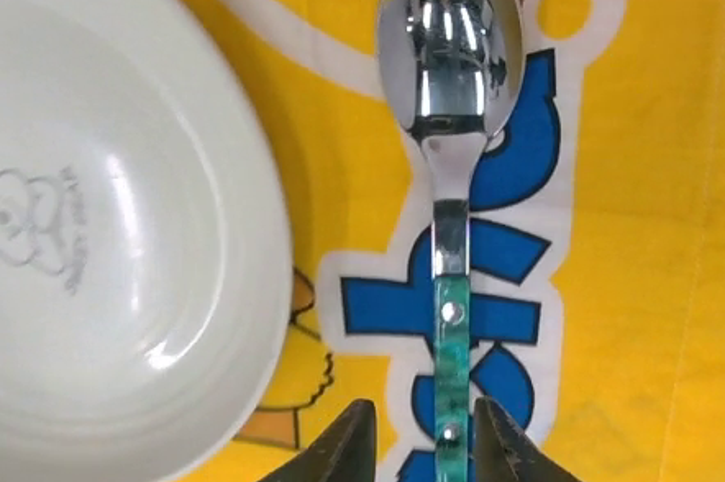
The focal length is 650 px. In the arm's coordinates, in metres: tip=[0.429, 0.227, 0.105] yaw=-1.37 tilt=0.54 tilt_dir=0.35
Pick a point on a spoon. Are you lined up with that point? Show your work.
Spoon: at (448, 13)
Where the gripper would land: (444, 316)
Error right in the image ~ 0.002 m
Error up in the image ~ 0.088 m
Image right, in the arm's axes = (cos(yaw), sin(yaw)) = (cos(-1.37), sin(-1.37)) = (0.199, -0.980)
Image up, in the arm's axes = (-sin(yaw), cos(yaw)) = (0.980, 0.199)
Move = error right * image right + error up * image up = 0.002 * (0.199, -0.980) + 0.088 * (0.980, 0.199) = (0.087, 0.016) m
Target = tip + move = (0.429, 0.227) + (0.087, 0.016) = (0.516, 0.243) m
Length of the move = sqrt(0.087**2 + 0.016**2) = 0.088 m
Lined up (within 0.02 m)? 0.088 >= 0.02, so no
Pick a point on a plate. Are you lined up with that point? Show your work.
Plate: at (102, 230)
Where the gripper would land: (444, 316)
Error right in the image ~ -0.114 m
Error up in the image ~ 0.026 m
Image right, in the arm's axes = (cos(yaw), sin(yaw)) = (cos(-1.37), sin(-1.37)) = (0.199, -0.980)
Image up, in the arm's axes = (-sin(yaw), cos(yaw)) = (0.980, 0.199)
Move = error right * image right + error up * image up = -0.114 * (0.199, -0.980) + 0.026 * (0.980, 0.199) = (0.003, 0.117) m
Target = tip + move = (0.429, 0.227) + (0.003, 0.117) = (0.432, 0.344) m
Length of the move = sqrt(0.003**2 + 0.117**2) = 0.117 m
Lined up (within 0.02 m)? 0.117 >= 0.02, so no
